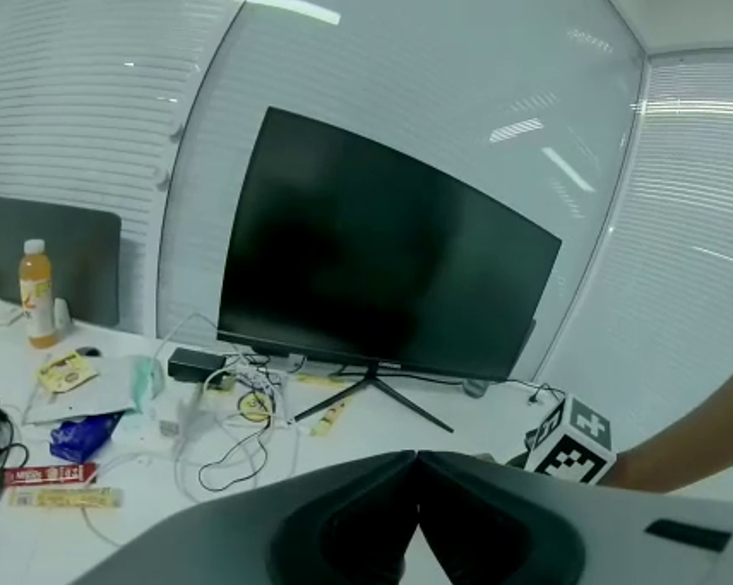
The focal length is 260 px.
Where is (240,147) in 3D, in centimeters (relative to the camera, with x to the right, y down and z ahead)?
(-25.1, -28.3, 47.2)

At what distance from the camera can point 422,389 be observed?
2.015 feet

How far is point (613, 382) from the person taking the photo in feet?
1.895

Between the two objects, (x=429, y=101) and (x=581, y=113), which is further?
(x=581, y=113)

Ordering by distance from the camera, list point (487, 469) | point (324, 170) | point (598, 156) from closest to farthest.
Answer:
point (487, 469), point (324, 170), point (598, 156)

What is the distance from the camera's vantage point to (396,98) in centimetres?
49.9

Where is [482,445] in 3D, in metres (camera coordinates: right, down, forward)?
(0.234, 0.321, 0.445)

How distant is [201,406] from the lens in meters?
0.371

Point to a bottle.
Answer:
(33,284)

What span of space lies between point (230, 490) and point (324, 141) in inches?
19.21

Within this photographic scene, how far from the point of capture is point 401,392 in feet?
1.902

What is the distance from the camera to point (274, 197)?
0.375 meters

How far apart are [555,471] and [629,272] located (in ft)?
2.890

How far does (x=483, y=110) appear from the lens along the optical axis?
0.537m

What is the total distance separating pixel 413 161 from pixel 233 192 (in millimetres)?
348

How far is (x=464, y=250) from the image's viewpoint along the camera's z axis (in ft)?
1.454

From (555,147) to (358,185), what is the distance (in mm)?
658

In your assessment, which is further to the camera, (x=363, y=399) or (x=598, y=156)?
(x=598, y=156)
